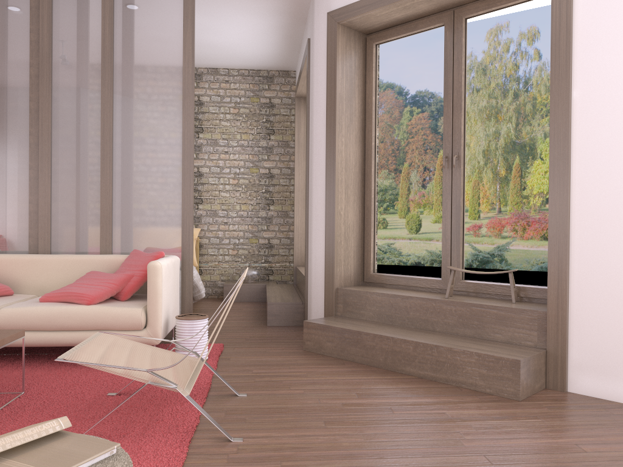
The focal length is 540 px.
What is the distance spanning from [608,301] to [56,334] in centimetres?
353

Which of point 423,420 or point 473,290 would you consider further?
point 473,290

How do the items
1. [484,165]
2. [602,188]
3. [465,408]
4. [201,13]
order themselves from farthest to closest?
[201,13] → [484,165] → [602,188] → [465,408]

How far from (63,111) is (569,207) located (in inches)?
162

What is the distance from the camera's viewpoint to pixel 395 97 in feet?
15.3

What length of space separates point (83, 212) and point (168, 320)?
56.7 inches

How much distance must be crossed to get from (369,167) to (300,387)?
7.32ft

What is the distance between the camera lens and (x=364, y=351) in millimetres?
3939

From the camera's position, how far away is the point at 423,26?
446cm

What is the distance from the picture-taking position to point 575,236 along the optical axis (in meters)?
3.29

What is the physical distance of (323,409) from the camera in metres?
2.95

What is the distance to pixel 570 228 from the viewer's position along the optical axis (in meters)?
3.31

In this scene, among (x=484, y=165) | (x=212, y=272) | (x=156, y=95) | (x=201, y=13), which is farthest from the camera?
(x=212, y=272)

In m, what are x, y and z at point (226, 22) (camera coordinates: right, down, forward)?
(-0.93, -2.31, 5.90)

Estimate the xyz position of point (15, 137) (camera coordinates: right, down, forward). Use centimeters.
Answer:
(-260, -85, 474)

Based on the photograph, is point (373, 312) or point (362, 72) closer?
point (373, 312)

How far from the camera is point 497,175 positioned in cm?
403

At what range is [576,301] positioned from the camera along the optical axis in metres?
3.29

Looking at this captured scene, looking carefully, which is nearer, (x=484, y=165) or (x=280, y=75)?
(x=484, y=165)

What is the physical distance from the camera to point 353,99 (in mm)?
4789

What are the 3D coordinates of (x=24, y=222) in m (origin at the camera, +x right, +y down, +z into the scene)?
(-2.53, -0.09, 4.76)

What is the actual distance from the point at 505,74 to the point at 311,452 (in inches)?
120

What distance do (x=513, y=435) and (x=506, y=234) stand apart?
1.74m
